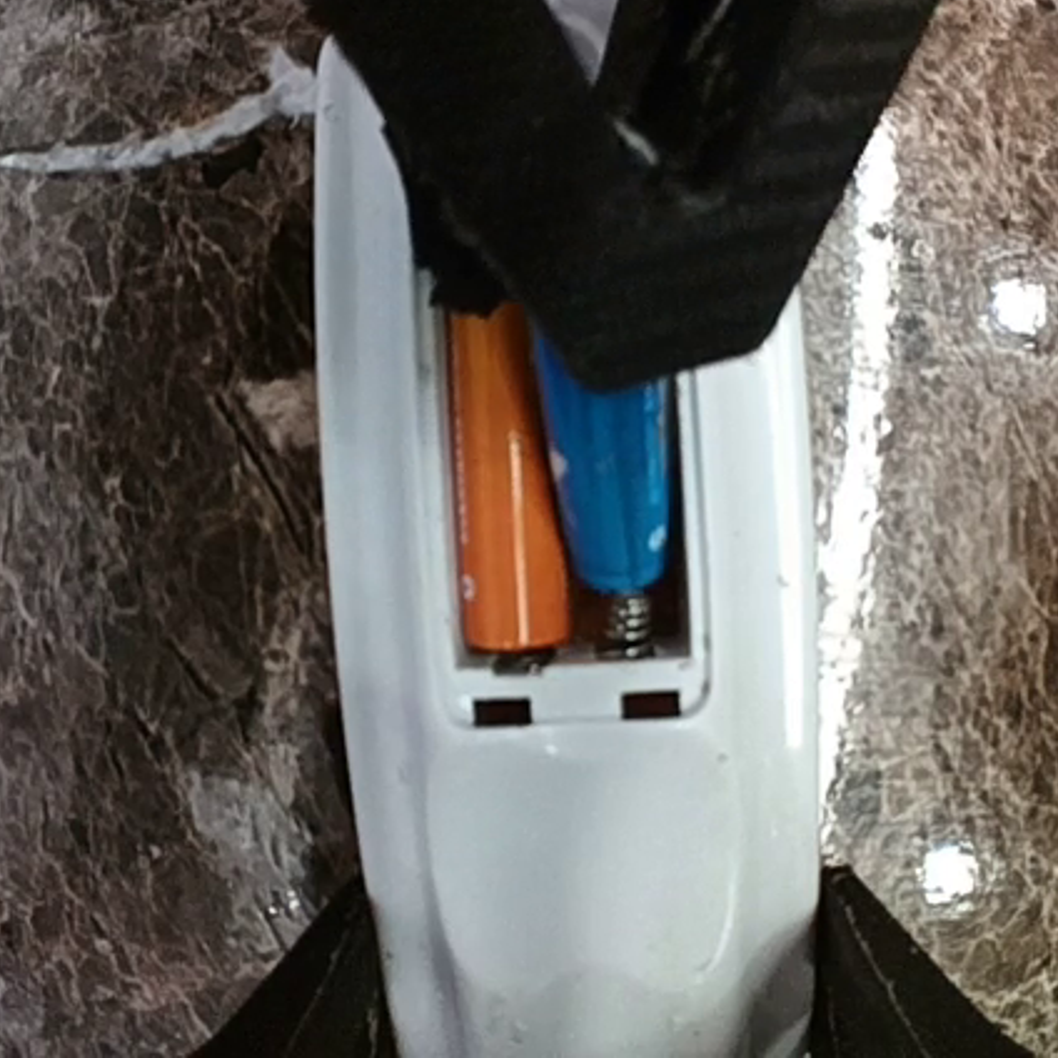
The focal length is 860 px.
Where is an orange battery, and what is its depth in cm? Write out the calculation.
Location: (512, 547)
Edges: (498, 311), (518, 652)
Size in pixels = √((518 − 498)² + (652 − 311)²) = 342 px
Actual size ≈ 3.1 cm
Depth = focal length × actual size ÷ size in pixels = 860 × 3.1 ÷ 342 = 7.8 cm
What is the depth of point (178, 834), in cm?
9.5
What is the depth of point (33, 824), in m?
0.09
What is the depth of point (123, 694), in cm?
9.5
